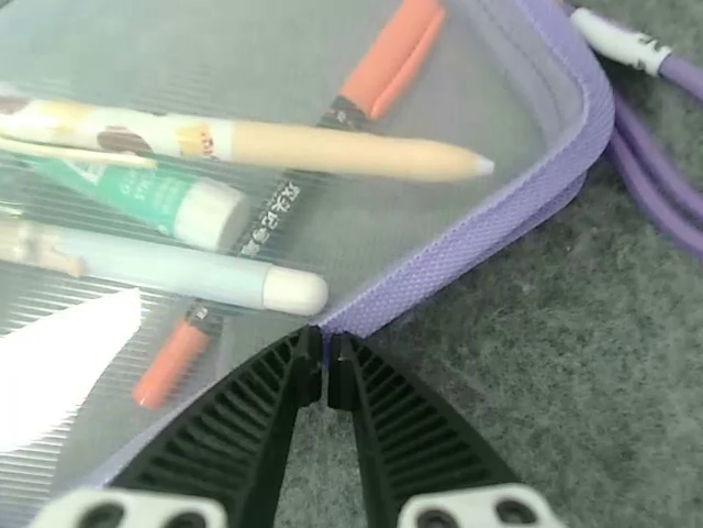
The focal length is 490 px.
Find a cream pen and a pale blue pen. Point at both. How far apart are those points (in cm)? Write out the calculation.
Cream pen: at (328, 147), depth ≈ 13.7 cm
Pale blue pen: at (176, 281), depth ≈ 13.3 cm
Gap in the image plane ≈ 5.5 cm
Depth gap = 13.7 - 13.3 = 0.4 cm
Straight-line distance = √(gap in the image plane² + depth gap²) = √(5.5² + 0.4²) = 5.5 cm
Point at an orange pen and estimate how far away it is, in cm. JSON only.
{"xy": [390, 62], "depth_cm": 14.2}
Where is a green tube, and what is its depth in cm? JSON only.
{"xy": [142, 198], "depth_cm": 13.4}
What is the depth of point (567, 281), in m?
0.140
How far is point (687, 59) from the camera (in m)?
0.149
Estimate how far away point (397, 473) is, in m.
0.084
